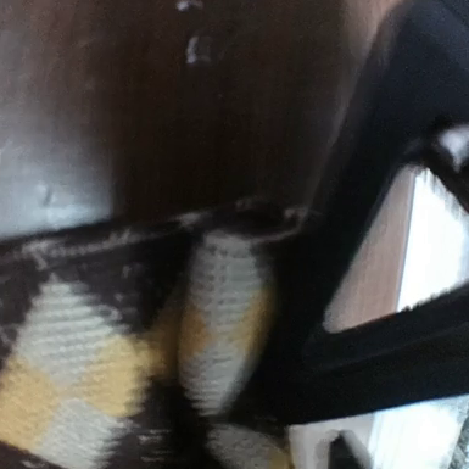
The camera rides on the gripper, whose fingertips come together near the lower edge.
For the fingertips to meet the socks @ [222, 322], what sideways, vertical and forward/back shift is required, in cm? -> 1.0 cm left, 4.7 cm up, 0.9 cm back
